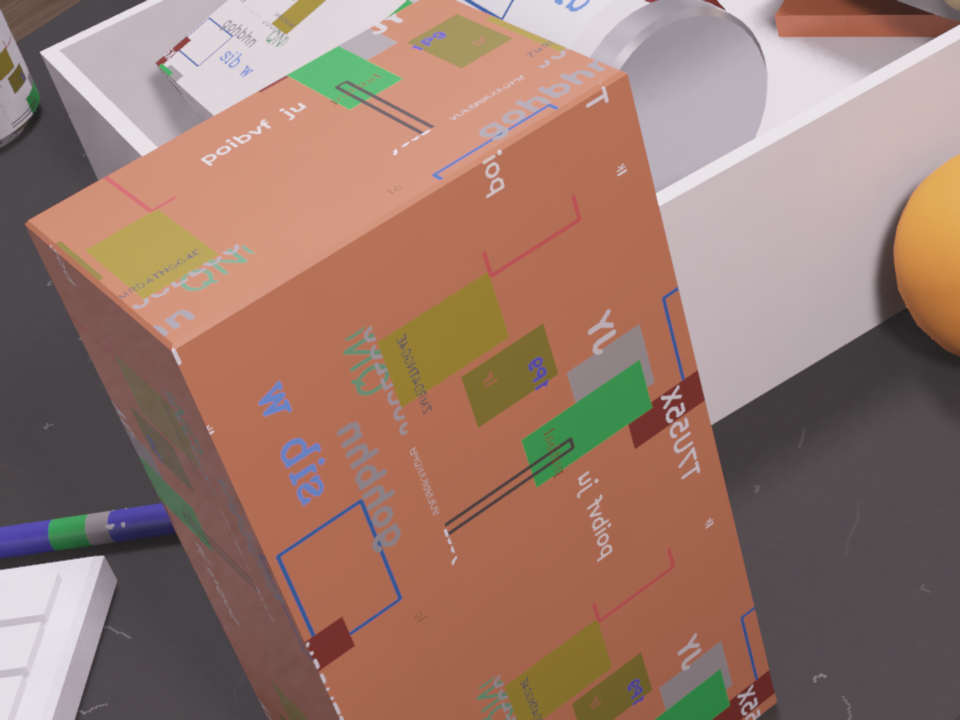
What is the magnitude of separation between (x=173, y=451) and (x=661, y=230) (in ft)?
0.330

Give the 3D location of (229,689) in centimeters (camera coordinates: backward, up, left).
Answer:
(-47.8, -8.6, 6.6)

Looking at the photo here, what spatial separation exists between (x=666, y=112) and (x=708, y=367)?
0.334 ft

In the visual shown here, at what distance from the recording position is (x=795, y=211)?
49.1 centimetres

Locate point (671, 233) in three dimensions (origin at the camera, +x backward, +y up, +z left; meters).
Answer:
(-0.473, 0.033, -0.050)

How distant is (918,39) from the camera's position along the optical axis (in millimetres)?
638

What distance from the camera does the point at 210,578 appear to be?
1.258 ft

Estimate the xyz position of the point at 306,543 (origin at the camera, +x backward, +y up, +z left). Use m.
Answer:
(-0.326, -0.033, 0.031)

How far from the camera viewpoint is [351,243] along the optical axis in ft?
1.004

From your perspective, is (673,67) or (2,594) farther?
(673,67)

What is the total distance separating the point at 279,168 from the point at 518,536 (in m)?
0.086

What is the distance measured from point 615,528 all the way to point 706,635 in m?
0.046

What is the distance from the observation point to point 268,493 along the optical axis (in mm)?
317

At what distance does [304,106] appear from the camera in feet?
1.137

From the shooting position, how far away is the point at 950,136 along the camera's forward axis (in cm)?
50.7

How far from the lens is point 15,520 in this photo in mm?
559

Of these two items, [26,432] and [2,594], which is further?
[26,432]

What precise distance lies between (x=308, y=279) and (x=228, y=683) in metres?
0.205

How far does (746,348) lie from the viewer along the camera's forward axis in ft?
1.656

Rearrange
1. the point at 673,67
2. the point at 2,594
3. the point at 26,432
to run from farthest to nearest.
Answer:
the point at 26,432 > the point at 673,67 > the point at 2,594

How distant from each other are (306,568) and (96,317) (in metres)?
0.059

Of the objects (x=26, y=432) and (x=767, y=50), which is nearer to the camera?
(x=26, y=432)

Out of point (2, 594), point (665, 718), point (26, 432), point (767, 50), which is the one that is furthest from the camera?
point (767, 50)
